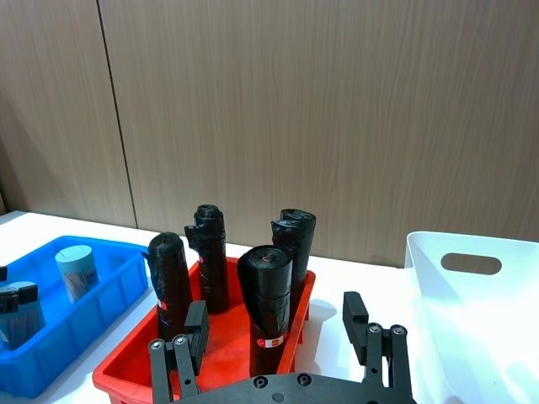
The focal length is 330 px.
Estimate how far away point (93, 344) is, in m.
0.437
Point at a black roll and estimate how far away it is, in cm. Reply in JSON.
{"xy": [205, 236], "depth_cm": 44.1}
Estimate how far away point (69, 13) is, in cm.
62.5
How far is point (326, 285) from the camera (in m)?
0.561
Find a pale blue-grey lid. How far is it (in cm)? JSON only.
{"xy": [76, 258], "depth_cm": 47.9}
